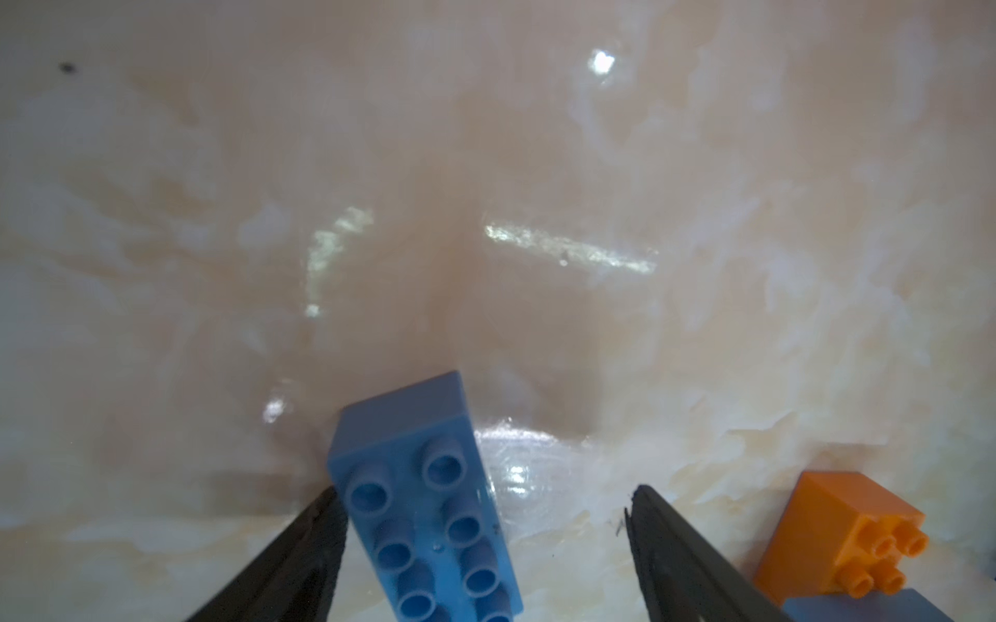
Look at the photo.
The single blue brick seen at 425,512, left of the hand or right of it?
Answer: left
